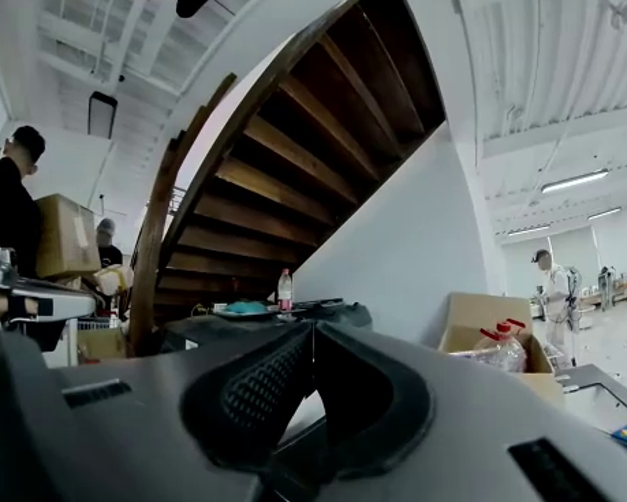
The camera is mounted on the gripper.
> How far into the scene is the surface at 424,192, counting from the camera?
It's 58.4 in away.
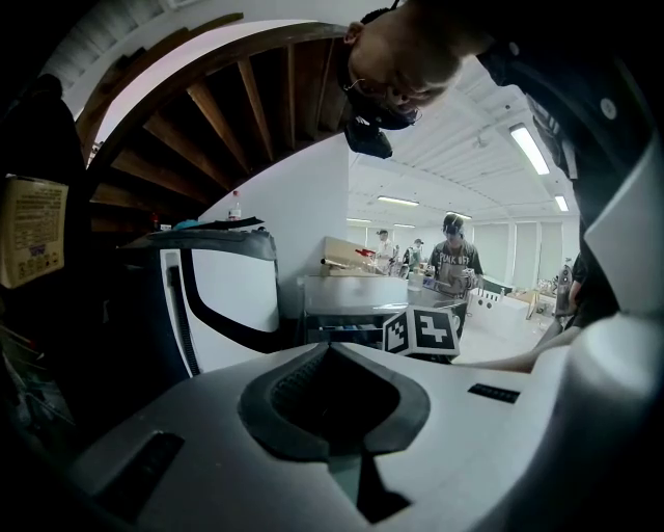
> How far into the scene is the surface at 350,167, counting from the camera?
It's 99.4 in away.
